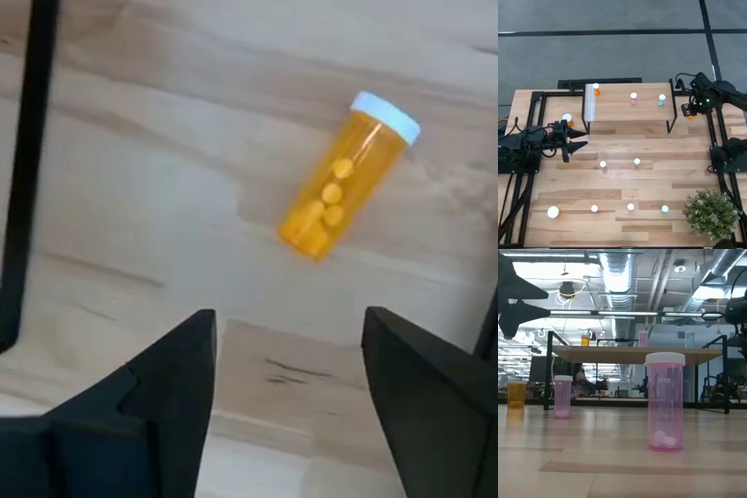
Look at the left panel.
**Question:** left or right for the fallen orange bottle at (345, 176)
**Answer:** Right

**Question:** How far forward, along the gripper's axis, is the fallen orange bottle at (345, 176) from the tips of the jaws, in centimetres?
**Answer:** About 7.1 centimetres

